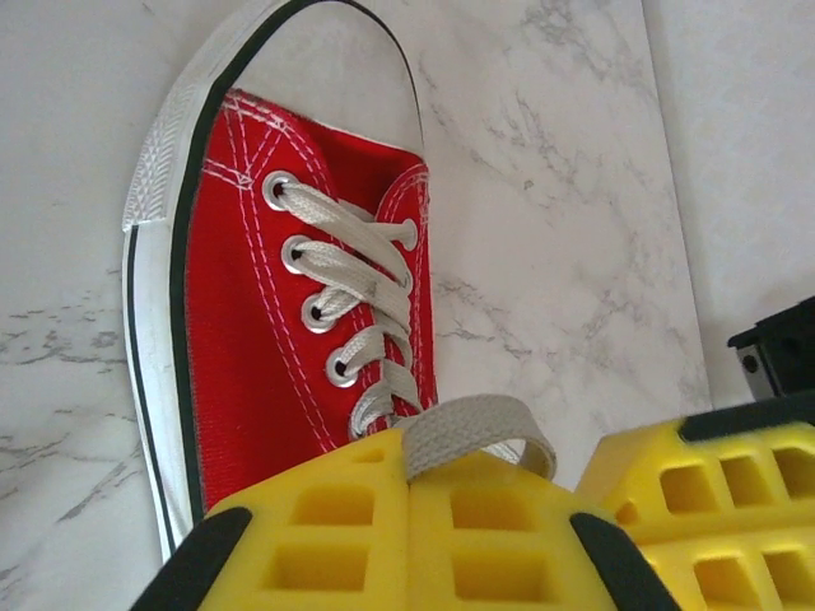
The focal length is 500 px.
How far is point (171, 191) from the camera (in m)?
0.115
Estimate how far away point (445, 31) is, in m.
0.265
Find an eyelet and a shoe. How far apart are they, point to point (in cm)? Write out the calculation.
Eyelet: at (278, 177), depth: about 12.4 cm
Shoe: at (278, 321), depth: about 12.4 cm
Offset across the image: about 3.6 cm
Depth offset = 12.4 - 12.4 = 0.0 cm
Total distance = sqrt(offset across the image^2 + depth offset^2) = sqrt(3.6^2 + 0.0^2) = 3.6 cm
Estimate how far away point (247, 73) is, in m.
0.123
